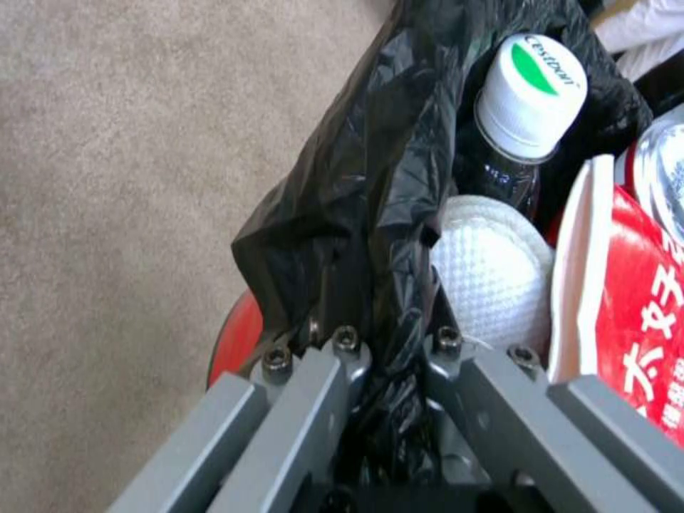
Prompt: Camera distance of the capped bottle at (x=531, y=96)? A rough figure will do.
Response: around 10cm

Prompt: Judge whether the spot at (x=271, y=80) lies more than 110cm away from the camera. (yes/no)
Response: no

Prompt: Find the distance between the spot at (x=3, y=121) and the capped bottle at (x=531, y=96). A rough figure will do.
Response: around 56cm

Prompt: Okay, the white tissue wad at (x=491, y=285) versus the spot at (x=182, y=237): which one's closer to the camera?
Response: the white tissue wad at (x=491, y=285)

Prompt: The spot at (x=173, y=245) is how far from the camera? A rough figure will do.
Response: around 49cm

